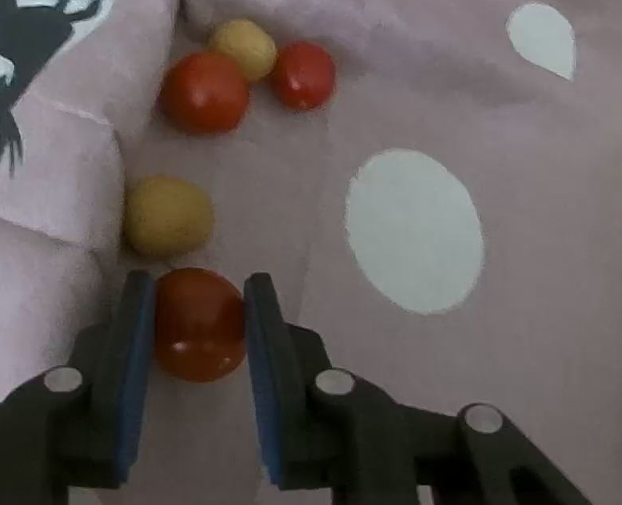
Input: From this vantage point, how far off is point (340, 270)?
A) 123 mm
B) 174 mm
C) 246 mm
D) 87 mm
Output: B
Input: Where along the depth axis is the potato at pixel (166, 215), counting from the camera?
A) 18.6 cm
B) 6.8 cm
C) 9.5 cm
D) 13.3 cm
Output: D
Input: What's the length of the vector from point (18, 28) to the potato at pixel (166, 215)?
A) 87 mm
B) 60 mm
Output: A
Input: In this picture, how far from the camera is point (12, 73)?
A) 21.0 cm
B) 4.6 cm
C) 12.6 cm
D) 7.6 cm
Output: C
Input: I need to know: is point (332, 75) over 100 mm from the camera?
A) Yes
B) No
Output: A
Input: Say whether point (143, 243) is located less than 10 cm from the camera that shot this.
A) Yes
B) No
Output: B
